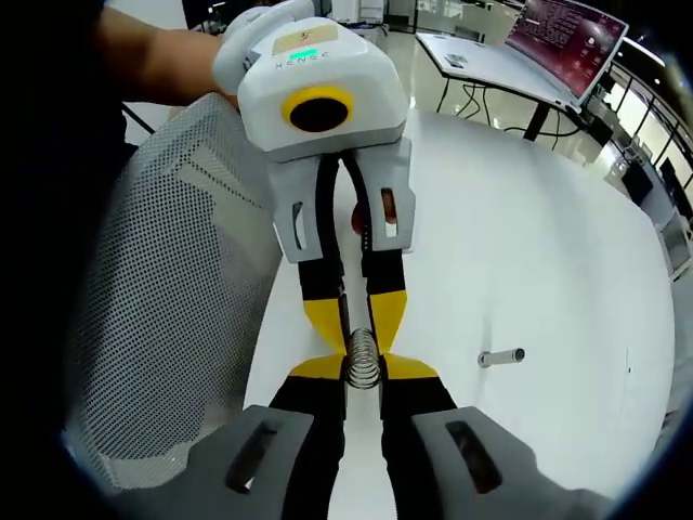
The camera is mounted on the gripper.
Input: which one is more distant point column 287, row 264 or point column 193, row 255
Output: Point column 287, row 264.
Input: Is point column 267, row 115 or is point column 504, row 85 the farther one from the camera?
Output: Point column 504, row 85.
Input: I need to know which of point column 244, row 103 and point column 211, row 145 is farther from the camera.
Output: Point column 211, row 145.
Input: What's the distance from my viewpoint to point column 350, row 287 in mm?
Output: 221 millimeters.
